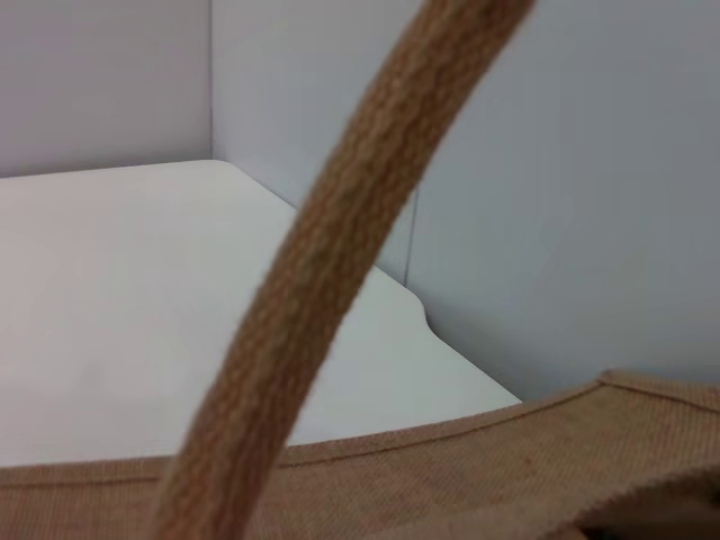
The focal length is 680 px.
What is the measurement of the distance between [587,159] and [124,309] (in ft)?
1.036

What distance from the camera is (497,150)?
0.425m

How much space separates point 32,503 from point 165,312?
0.190m

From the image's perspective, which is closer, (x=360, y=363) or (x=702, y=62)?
(x=702, y=62)

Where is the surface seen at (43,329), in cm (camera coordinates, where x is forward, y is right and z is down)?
(44.2, -20.8, 3.7)

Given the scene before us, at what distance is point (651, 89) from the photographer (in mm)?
332

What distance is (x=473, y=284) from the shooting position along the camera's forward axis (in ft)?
1.528

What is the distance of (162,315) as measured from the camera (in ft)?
1.540

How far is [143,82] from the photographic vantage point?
2.494 feet

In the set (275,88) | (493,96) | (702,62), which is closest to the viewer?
(702,62)

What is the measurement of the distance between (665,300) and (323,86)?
1.162 feet

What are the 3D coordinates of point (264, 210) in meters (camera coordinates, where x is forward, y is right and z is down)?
(0.665, -0.100, -0.059)

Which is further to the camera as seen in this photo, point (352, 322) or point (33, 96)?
point (33, 96)

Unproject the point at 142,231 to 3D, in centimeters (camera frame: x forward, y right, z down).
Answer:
(59.5, -19.6, -3.5)

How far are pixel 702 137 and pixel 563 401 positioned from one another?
0.153m

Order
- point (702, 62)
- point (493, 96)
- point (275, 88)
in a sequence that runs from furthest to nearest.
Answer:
point (275, 88), point (493, 96), point (702, 62)

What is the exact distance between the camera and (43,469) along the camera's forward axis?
31.4 centimetres

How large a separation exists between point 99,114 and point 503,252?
513 mm

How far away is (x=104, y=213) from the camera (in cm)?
62.6

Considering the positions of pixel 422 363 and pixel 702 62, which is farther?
pixel 422 363

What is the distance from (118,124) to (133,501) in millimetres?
559

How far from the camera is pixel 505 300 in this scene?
44.1cm

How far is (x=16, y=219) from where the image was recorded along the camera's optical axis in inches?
23.45
